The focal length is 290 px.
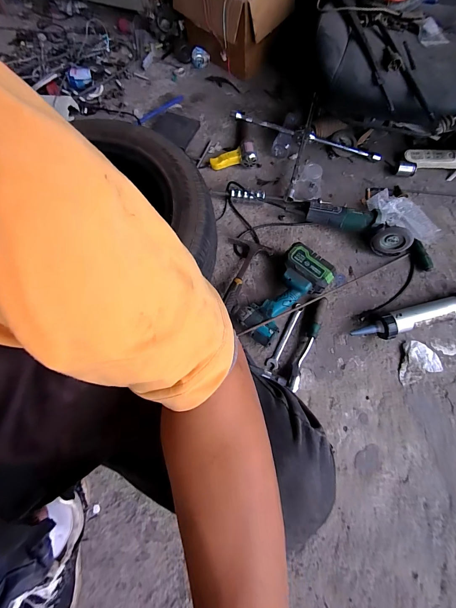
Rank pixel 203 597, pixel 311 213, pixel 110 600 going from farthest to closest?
pixel 311 213 → pixel 110 600 → pixel 203 597

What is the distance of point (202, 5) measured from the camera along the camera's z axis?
838 millimetres

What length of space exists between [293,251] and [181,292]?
584 mm

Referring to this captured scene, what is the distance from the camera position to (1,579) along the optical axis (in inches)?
16.88

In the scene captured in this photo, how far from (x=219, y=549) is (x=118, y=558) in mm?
592

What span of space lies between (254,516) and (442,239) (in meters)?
0.907

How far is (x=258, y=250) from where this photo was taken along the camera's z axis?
76.9cm

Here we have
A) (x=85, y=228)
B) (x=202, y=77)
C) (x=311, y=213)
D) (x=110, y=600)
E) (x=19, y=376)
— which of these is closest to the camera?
(x=85, y=228)

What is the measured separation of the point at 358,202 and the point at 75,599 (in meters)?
1.097

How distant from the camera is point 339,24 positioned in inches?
24.35

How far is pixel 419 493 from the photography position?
0.625 metres

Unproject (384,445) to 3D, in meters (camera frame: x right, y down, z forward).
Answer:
(0.344, 0.299, 0.652)

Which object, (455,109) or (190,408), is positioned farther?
(455,109)

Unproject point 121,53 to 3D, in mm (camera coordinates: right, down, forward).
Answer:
(-437, -1041, 1078)

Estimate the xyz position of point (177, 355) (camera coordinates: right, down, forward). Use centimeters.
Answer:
(-2.8, 2.7, 16.6)

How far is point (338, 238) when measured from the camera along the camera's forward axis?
80.0 cm

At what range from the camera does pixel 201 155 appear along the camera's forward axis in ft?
2.911

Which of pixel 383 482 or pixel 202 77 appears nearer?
pixel 383 482

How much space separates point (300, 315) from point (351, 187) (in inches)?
18.19

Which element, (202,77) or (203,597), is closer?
(203,597)

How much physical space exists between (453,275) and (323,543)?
0.705 metres

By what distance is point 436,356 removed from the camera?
2.241ft

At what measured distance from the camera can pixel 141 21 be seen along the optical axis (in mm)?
1061
